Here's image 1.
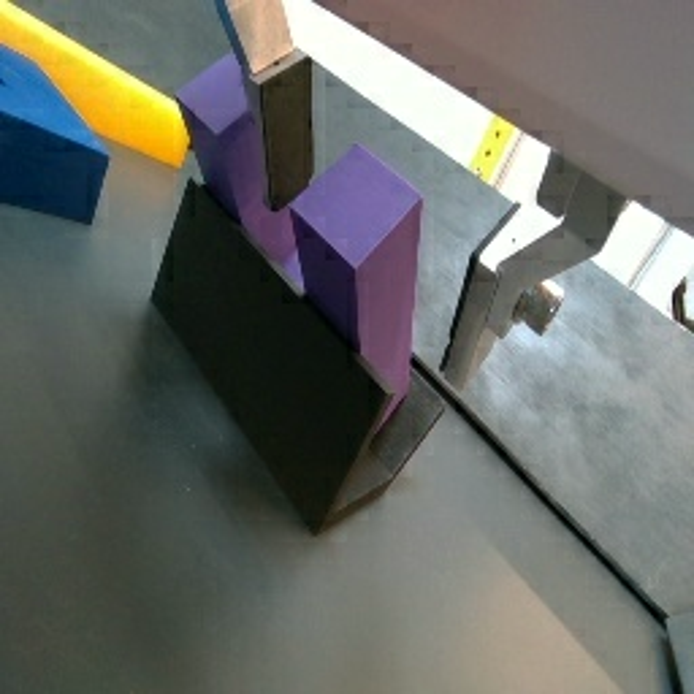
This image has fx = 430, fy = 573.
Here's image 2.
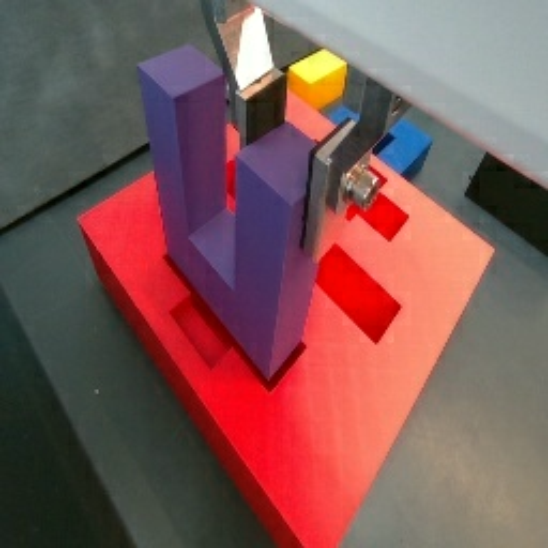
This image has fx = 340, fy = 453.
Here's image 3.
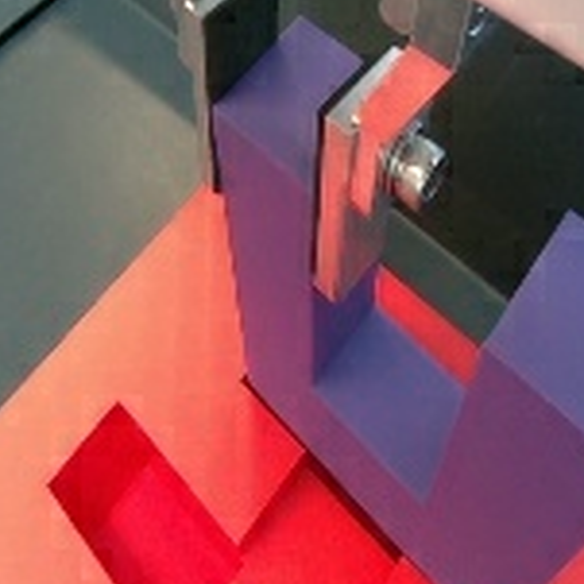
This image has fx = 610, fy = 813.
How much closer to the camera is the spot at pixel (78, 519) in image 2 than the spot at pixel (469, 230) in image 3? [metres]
0.126
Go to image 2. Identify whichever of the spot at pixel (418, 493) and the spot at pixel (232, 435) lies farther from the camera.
spot at pixel (418, 493)
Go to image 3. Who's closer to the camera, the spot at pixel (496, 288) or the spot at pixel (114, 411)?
spot at pixel (114, 411)
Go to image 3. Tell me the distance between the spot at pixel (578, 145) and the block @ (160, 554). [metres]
0.209
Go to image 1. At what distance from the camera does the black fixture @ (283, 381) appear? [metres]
0.160
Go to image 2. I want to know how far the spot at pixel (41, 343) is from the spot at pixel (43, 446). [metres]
0.089
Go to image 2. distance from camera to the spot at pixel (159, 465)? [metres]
0.216
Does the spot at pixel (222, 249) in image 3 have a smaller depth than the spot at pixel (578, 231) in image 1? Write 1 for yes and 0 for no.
0
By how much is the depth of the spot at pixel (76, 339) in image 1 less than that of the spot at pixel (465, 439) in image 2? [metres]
0.092
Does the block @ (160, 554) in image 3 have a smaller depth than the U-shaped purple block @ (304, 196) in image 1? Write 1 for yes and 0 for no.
0
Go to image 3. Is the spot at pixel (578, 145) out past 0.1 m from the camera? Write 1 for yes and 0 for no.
1
